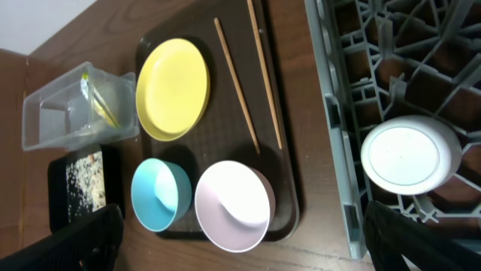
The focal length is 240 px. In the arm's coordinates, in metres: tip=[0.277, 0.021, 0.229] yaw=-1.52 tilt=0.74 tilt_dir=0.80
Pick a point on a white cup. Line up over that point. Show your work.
White cup: pixel (411, 146)
Spot straight below the gripper: (343, 177)
Offset right in the picture ≈ 0.065 m
Offset up in the picture ≈ 0.034 m
Picture right, in the arm's axes = (cos(yaw), sin(yaw)) = (cos(-1.52), sin(-1.52)) = (0.051, -0.999)
Picture up, in the arm's axes = (-sin(yaw), cos(yaw)) = (0.999, 0.051)
Move = offset right · picture right + offset up · picture up = 0.065 · (0.051, -0.999) + 0.034 · (0.999, 0.051) = (0.037, -0.063) m
Goal = tip + move = (0.277, 0.021) + (0.037, -0.063) = (0.314, -0.042) m
Length of the move = √(0.037² + (-0.063)²) = 0.073 m
Lined up before the move (within 0.02 m)? 0.073 ≥ 0.02, so no
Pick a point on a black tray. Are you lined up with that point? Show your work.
Black tray: pixel (218, 141)
Spot straight below the gripper: (343, 177)
Offset right in the picture ≈ -0.187 m
Offset up in the picture ≈ 0.050 m
Picture right, in the arm's axes = (cos(yaw), sin(yaw)) = (cos(-1.52), sin(-1.52)) = (0.051, -0.999)
Picture up, in the arm's axes = (-sin(yaw), cos(yaw)) = (0.999, 0.051)
Move = offset right · picture right + offset up · picture up = -0.187 · (0.051, -0.999) + 0.050 · (0.999, 0.051) = (0.040, 0.189) m
Goal = tip + move = (0.277, 0.021) + (0.040, 0.189) = (0.317, 0.210) m
Length of the move = √(0.040² + 0.189²) = 0.193 m
Lined up (within 0.02 m)? 0.193 ≥ 0.02, so no
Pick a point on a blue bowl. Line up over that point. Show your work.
Blue bowl: pixel (161, 194)
Spot straight below the gripper: (343, 177)
Offset right in the picture ≈ -0.320 m
Offset up in the picture ≈ -0.046 m
Picture right, in the arm's axes = (cos(yaw), sin(yaw)) = (cos(-1.52), sin(-1.52)) = (0.051, -0.999)
Picture up, in the arm's axes = (-sin(yaw), cos(yaw)) = (0.999, 0.051)
Move = offset right · picture right + offset up · picture up = -0.320 · (0.051, -0.999) + (-0.046) · (0.999, 0.051) = (-0.062, 0.317) m
Goal = tip + move = (0.277, 0.021) + (-0.062, 0.317) = (0.215, 0.338) m
Length of the move = √((-0.062)² + 0.317²) = 0.323 m
Lined up before the move (within 0.02 m)? 0.323 ≥ 0.02, so no
